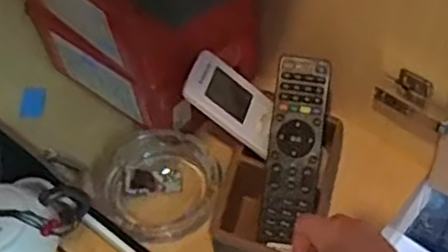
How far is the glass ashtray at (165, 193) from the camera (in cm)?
62.6
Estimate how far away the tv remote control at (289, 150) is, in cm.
57.4
